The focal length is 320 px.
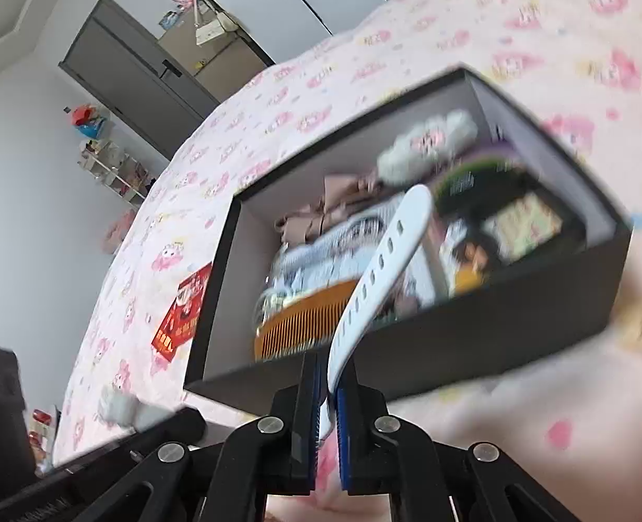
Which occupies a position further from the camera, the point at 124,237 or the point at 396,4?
the point at 124,237

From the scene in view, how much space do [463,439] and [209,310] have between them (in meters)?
0.233

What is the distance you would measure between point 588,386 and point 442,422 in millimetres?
104

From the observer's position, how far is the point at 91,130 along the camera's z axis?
6.789ft

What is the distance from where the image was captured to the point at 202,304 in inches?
10.82

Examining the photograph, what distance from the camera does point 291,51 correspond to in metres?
1.658

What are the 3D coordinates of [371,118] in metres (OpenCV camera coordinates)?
(0.054, -0.155, 0.323)

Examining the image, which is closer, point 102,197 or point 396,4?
point 396,4

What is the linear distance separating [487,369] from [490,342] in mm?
37

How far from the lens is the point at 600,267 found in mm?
111

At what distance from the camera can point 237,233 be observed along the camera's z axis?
0.360 m

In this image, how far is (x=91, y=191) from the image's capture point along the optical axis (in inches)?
80.73

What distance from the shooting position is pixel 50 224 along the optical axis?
1.709 metres

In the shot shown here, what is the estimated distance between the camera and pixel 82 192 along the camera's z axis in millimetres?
1984

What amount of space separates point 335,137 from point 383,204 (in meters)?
0.097

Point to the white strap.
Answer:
(383, 260)

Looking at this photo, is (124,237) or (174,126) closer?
(124,237)

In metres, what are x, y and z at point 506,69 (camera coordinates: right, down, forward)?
(0.270, -0.286, 0.354)
